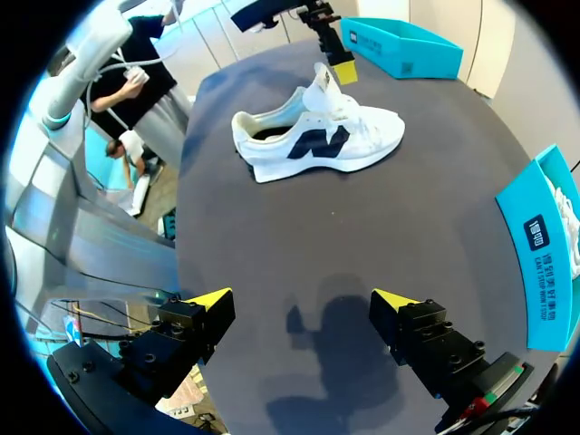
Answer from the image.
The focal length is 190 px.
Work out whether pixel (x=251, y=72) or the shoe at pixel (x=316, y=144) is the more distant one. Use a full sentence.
Of pixel (x=251, y=72) and the shoe at pixel (x=316, y=144), the one sitting further away is pixel (x=251, y=72).
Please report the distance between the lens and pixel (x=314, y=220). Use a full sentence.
Pixel (x=314, y=220) appears at a camera distance of 29.0 centimetres.
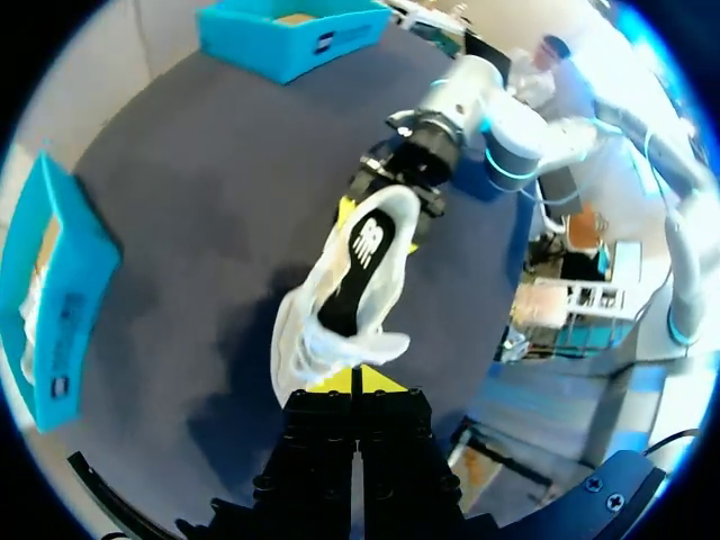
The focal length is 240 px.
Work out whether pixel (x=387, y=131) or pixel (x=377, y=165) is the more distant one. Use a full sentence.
Of pixel (x=387, y=131) and pixel (x=377, y=165), the one sitting further away is pixel (x=387, y=131).
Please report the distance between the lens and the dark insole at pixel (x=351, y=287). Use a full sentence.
The dark insole at pixel (x=351, y=287) appears at a camera distance of 29.6 centimetres.
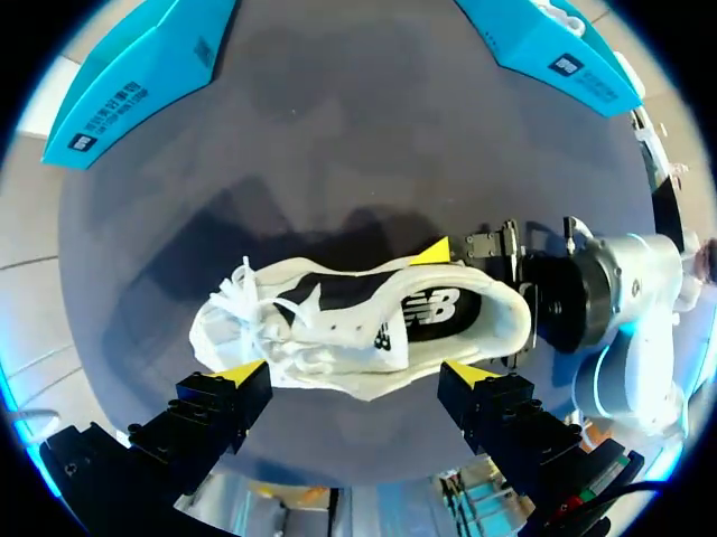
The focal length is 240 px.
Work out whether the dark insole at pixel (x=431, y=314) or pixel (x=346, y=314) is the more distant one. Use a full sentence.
Of the dark insole at pixel (x=431, y=314) and pixel (x=346, y=314), the one sitting further away is the dark insole at pixel (x=431, y=314).
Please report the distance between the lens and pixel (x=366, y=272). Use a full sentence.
Pixel (x=366, y=272) appears at a camera distance of 22.4 centimetres.
